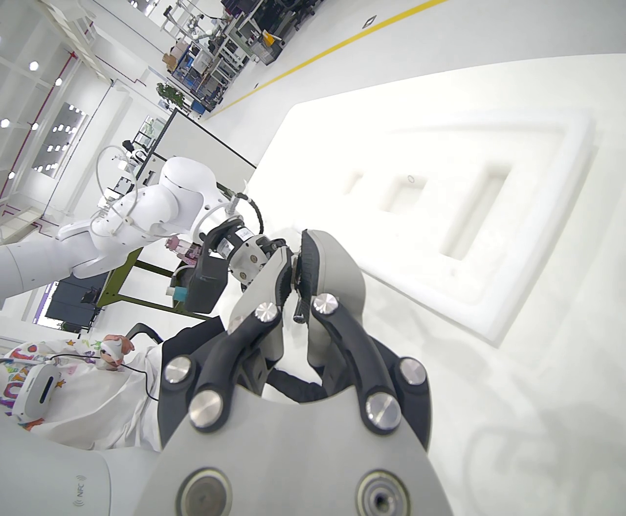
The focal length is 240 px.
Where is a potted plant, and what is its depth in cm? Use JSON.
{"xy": [168, 93], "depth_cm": 509.2}
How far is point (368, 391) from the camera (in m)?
0.06
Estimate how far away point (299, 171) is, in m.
0.54
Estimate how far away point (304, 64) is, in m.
2.57
